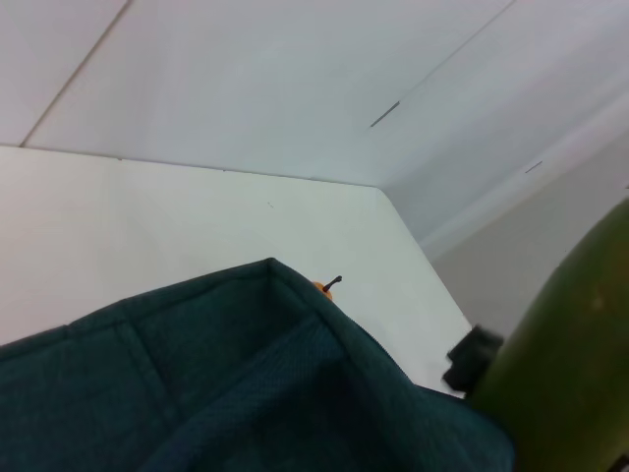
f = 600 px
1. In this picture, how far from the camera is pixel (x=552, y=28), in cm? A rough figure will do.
The camera is 69 cm from pixel (x=552, y=28).
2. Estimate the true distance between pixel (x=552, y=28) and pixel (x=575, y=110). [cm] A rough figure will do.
Roughly 38 cm in a straight line.
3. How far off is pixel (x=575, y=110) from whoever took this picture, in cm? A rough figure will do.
The depth is 103 cm.
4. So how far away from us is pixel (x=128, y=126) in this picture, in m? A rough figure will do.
0.47 m or so.
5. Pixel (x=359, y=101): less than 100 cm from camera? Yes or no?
yes
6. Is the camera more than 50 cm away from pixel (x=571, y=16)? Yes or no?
yes
